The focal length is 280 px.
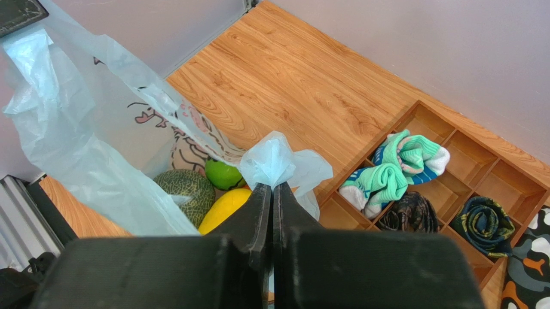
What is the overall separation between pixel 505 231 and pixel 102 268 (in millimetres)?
569

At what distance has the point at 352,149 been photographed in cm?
56.0

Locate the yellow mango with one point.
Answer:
(223, 206)

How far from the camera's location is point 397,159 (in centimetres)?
44.9

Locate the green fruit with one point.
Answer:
(223,174)

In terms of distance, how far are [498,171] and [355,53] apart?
1.245 ft

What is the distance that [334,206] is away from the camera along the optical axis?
51.3cm

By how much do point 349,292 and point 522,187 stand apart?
2.098 feet

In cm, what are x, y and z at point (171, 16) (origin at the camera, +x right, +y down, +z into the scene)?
(-23.4, -32.0, 64.1)

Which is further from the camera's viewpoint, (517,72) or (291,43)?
(291,43)

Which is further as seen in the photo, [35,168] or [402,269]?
[35,168]

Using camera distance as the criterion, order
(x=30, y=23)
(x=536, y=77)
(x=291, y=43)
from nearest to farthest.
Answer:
(x=30, y=23), (x=536, y=77), (x=291, y=43)

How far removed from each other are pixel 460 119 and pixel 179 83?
623 millimetres

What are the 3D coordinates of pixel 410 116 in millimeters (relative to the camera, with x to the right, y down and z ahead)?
(279, -73, 550)

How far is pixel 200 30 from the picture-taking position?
28.73 inches

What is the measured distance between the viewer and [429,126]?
1.822 ft

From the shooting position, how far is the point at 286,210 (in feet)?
0.318

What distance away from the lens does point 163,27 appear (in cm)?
64.1

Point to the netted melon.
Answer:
(184, 189)

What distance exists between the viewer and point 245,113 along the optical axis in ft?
2.006
